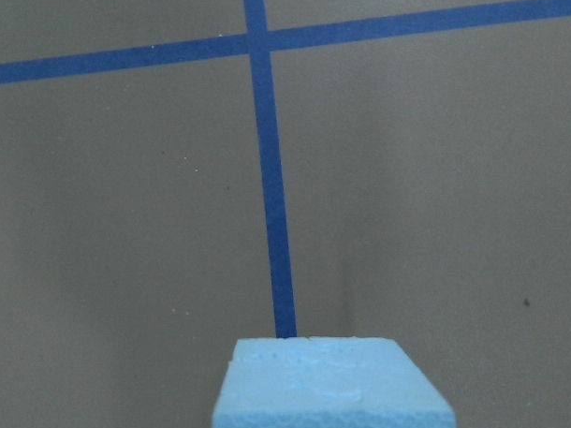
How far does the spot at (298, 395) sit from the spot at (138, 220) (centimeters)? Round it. 14 cm.
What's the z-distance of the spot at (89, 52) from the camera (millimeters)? 212 mm.
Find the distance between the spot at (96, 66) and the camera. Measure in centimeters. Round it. 21 cm.
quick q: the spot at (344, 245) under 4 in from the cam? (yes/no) No.
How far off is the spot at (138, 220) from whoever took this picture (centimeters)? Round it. 21 cm.
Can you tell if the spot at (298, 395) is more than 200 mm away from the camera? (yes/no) No.
